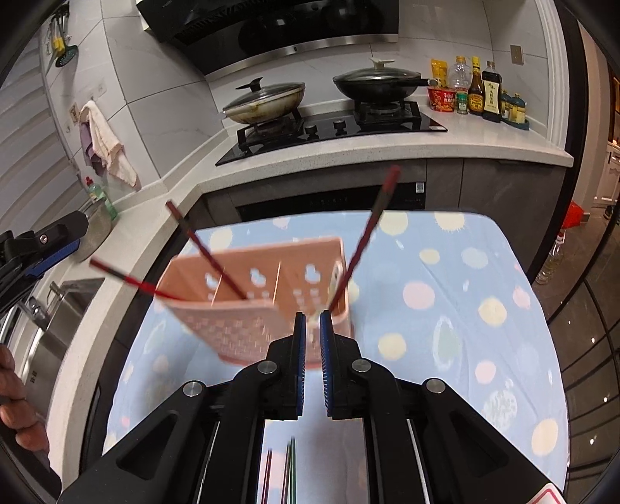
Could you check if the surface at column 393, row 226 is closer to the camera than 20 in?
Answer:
Yes.
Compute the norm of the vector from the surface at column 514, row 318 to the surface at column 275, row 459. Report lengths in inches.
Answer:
14 in.
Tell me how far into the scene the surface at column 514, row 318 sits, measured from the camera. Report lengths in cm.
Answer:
23 cm.
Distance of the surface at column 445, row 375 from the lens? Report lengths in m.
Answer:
0.22 m.
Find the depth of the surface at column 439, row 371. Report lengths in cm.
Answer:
22 cm.
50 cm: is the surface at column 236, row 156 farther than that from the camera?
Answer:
Yes.
